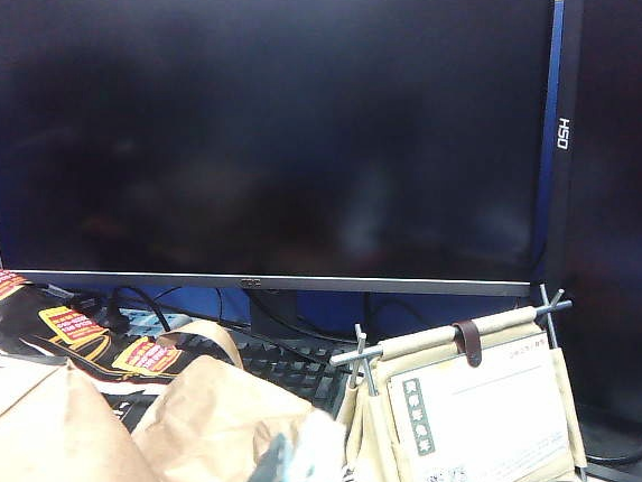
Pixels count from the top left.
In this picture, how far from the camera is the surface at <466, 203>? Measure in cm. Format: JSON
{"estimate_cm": 53.4}

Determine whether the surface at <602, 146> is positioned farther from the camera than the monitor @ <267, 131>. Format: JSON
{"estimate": false}

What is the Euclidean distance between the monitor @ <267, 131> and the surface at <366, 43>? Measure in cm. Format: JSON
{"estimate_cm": 13.6}

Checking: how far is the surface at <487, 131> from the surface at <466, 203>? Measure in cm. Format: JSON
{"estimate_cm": 7.6}

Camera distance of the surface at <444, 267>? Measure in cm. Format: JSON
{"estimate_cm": 55.7}

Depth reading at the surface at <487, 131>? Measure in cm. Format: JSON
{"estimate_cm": 51.0}

